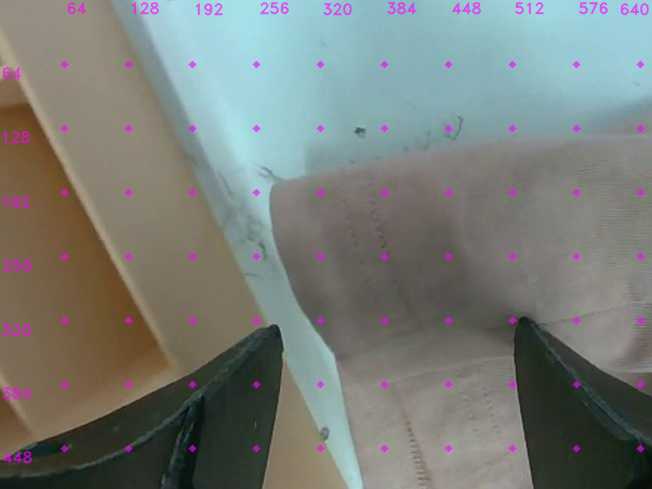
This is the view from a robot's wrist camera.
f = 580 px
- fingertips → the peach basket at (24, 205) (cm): 10
